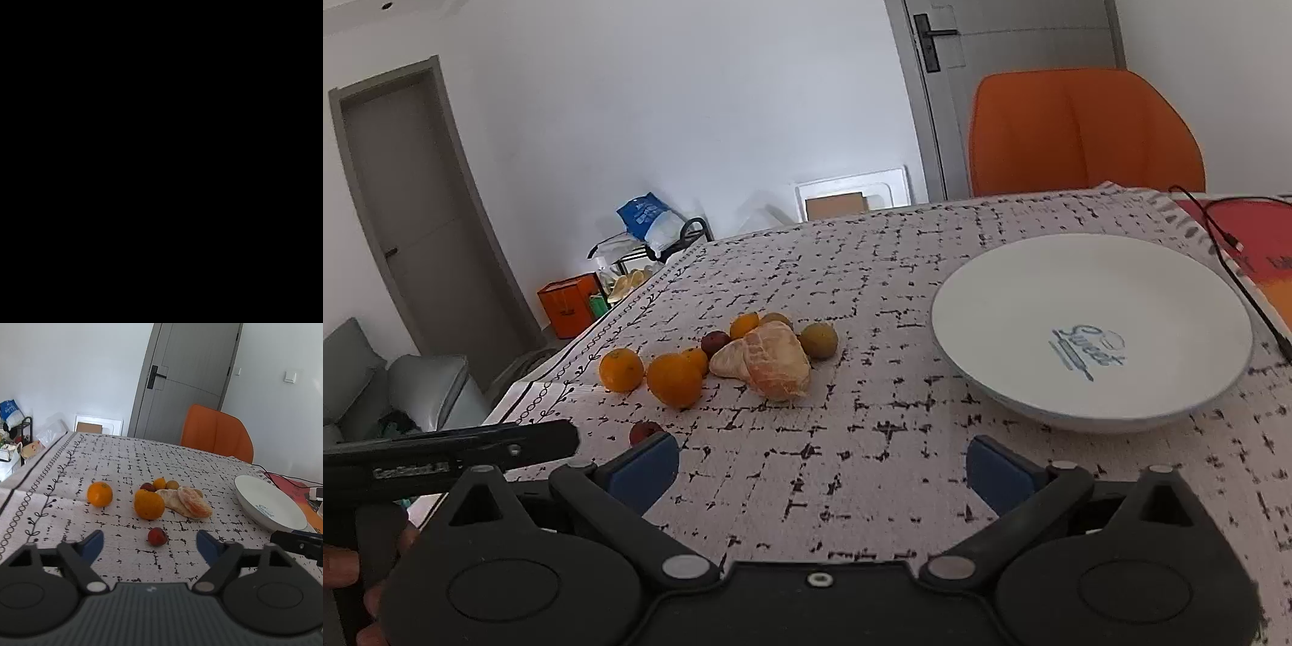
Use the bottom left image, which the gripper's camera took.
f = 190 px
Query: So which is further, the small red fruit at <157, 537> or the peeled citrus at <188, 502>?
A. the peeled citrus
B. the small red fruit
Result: A
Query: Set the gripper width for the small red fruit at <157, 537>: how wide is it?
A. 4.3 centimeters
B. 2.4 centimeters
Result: B
